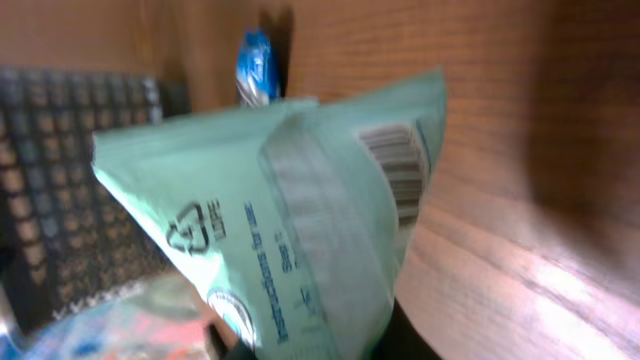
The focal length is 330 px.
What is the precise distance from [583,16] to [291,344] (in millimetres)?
128

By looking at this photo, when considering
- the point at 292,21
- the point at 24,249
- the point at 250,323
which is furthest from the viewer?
the point at 24,249

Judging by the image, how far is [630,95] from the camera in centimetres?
9.6

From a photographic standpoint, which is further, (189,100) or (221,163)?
(189,100)

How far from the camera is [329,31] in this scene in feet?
0.674

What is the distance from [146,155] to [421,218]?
0.139 metres

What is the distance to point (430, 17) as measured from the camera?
146mm

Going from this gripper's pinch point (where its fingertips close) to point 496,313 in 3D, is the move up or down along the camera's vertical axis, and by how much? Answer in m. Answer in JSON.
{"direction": "down", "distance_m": 0.026}

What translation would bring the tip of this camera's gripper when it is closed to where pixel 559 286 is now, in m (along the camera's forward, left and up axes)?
(0.026, -0.092, -0.006)

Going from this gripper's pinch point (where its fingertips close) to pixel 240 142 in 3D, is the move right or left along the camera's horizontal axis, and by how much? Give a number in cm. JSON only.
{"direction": "left", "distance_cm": 1.7}

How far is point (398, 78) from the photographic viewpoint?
6.56 inches

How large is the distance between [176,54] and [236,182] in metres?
0.557

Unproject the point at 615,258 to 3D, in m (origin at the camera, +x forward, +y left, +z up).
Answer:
(0.106, -0.098, -0.026)

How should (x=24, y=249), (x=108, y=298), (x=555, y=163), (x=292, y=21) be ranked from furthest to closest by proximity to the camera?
(x=108, y=298) > (x=24, y=249) > (x=292, y=21) > (x=555, y=163)

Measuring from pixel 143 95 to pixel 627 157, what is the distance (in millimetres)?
541

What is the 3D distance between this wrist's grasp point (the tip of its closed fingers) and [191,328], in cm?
114.0

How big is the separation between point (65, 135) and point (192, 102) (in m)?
0.173

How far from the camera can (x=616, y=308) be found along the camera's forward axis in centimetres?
10.8

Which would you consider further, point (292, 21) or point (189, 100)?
point (189, 100)

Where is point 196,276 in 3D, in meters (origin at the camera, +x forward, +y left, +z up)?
(0.065, 0.024, -0.020)

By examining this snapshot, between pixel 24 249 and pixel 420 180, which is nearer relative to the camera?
pixel 420 180

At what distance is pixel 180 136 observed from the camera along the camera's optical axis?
2.94 inches

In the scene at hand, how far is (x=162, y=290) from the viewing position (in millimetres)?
978

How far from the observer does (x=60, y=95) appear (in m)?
0.425

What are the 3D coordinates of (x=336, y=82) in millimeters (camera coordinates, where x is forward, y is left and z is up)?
(209, -12, 62)

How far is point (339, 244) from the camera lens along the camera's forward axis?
0.218 feet

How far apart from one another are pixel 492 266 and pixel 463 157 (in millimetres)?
50
